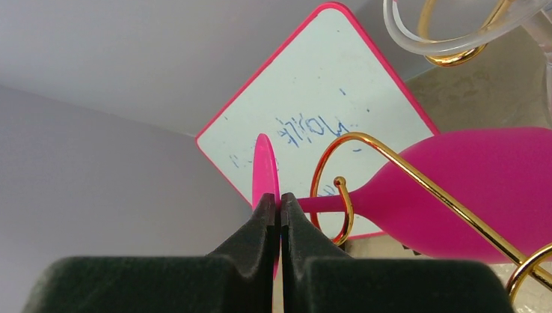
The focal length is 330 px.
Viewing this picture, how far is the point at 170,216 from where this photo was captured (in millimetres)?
798

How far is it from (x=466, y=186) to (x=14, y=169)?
2.604 feet

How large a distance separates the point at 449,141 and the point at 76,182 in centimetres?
75.5

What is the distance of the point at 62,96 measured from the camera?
2.301ft

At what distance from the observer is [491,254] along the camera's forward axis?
0.512 feet

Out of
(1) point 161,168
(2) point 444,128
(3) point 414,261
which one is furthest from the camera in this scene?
(1) point 161,168

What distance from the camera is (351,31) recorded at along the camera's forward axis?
32.2cm

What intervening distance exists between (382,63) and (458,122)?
203 mm

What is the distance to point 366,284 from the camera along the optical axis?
3.2 cm

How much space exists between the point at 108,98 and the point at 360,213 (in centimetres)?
67.5

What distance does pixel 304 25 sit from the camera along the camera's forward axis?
0.350m

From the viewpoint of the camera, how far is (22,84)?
26.12 inches

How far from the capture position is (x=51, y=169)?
0.688 m

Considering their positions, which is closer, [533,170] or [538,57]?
[533,170]

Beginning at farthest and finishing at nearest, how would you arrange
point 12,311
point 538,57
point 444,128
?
point 12,311, point 444,128, point 538,57

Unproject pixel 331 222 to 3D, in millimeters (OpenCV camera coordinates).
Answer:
(93, 111, 538)

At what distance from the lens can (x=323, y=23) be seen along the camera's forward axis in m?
0.335

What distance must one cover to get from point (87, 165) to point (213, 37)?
0.454 m

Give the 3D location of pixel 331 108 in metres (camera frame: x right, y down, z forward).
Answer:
(0.068, -0.058, 0.395)

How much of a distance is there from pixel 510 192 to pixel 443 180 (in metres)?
0.031

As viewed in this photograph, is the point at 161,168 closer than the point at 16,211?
No

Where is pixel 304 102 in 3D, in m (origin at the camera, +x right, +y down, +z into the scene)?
(0.037, -0.067, 0.414)
